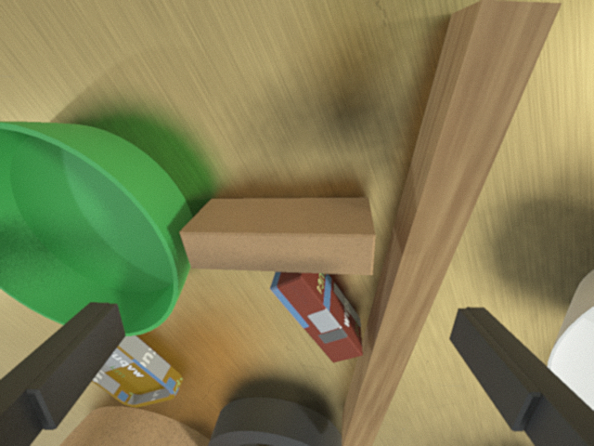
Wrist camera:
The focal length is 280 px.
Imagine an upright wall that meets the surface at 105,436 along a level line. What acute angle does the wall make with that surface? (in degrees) 8
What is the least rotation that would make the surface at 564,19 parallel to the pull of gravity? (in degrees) 90
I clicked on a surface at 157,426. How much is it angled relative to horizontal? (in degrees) 81
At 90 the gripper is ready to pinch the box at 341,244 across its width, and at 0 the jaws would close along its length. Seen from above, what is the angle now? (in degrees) 6
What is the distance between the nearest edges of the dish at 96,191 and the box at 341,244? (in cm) 0.7
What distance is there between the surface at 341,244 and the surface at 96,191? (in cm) 12.5
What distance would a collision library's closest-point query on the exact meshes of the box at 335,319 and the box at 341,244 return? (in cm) 0.8
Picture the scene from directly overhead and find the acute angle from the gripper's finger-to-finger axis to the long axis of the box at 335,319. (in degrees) 55
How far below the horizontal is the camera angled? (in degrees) 59
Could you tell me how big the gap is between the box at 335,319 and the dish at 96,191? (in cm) 4.1
